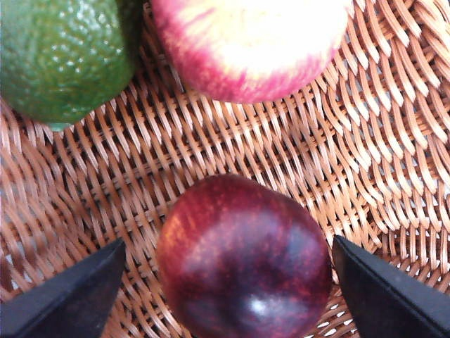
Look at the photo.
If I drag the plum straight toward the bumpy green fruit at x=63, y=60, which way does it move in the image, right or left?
left

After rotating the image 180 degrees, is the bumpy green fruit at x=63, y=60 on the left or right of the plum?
right

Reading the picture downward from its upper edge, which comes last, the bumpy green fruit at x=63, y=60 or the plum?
the plum

